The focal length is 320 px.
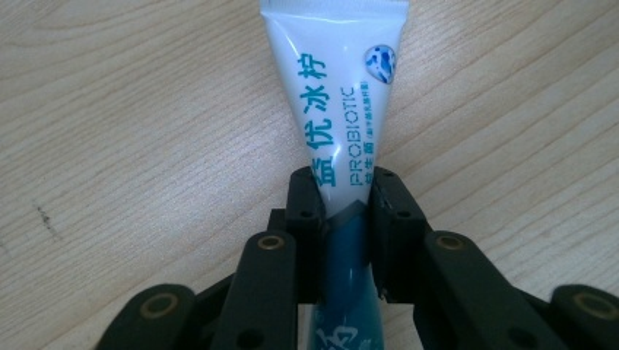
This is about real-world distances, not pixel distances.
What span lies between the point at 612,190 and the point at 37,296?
222 millimetres

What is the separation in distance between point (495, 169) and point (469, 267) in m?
0.07

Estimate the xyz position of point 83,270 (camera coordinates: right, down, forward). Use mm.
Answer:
(-90, 38, 125)

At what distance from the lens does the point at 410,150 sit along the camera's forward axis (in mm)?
116

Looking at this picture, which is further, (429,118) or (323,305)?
(429,118)

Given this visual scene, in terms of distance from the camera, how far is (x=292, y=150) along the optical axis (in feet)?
0.39

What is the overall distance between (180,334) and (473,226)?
0.342ft

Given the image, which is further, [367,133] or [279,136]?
[279,136]

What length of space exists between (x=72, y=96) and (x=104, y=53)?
21 millimetres

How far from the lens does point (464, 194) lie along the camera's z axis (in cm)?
11.6

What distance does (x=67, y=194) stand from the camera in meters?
0.12

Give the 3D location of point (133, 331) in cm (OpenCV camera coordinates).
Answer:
(-2.8, 2.5, 5.0)

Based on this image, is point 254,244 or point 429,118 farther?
point 429,118

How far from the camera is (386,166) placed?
4.61 inches

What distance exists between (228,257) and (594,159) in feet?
0.45

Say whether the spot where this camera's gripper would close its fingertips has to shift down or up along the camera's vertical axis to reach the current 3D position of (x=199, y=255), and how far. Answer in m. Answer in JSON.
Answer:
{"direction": "down", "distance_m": 0.024}

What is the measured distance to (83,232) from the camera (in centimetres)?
12.4

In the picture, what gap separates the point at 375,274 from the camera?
3.35 inches

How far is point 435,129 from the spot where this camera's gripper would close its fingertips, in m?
0.04

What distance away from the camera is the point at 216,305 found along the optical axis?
0.07 meters

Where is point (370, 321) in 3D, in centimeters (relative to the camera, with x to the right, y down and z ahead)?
(1.6, 3.8, 8.1)

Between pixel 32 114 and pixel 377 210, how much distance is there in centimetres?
13.6

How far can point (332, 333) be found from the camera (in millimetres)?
80

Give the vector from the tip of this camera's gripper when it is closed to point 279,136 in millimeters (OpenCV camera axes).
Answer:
(-21, -22, 5)

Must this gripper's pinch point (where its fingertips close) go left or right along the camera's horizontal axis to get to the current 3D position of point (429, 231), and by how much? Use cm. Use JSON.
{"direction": "right", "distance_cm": 2.0}
